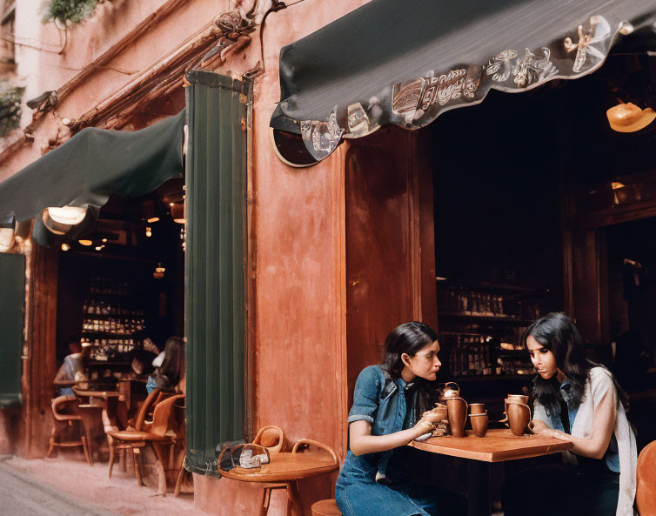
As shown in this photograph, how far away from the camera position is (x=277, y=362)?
535 cm

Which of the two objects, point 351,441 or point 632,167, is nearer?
point 351,441

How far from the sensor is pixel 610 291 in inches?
393

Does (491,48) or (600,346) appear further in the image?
(600,346)

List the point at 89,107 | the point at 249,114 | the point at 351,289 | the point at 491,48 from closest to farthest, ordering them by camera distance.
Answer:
1. the point at 491,48
2. the point at 351,289
3. the point at 249,114
4. the point at 89,107

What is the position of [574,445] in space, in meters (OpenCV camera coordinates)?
(1.06, 0.80, 3.14)

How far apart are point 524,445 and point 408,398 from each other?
0.75 meters

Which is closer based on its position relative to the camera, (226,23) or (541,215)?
(226,23)

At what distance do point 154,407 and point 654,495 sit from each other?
17.8ft

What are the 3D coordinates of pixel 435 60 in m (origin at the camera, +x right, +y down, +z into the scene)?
(0.53, -0.97, 3.61)

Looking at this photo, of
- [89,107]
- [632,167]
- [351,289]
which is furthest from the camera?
[89,107]

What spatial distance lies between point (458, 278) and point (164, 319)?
6444 mm

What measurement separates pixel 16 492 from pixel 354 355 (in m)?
4.88

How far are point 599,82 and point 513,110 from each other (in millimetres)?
879

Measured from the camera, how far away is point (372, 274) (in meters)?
4.98

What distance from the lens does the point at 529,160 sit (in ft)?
26.8

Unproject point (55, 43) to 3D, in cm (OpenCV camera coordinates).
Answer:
(-386, -303, 1046)

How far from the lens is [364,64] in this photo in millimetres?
4347

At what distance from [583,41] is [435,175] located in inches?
187

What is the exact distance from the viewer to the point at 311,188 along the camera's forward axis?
5.20m

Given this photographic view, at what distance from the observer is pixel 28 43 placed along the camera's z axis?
451 inches

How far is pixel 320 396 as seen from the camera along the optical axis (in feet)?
16.3

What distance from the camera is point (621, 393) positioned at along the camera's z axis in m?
3.31
